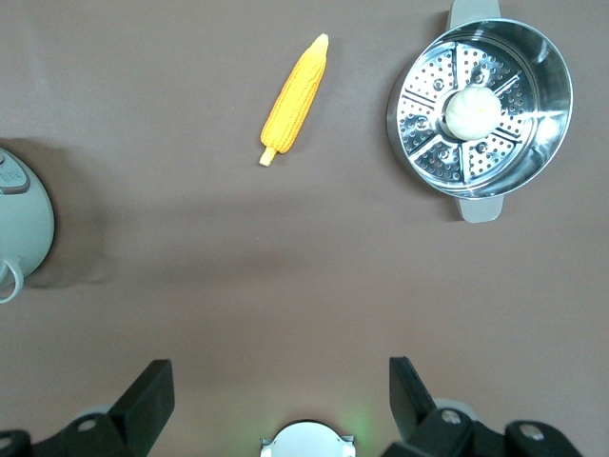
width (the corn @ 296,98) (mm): 50
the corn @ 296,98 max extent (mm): 209
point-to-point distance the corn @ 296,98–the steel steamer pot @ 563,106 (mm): 378
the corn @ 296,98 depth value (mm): 537
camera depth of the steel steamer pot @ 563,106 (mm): 513
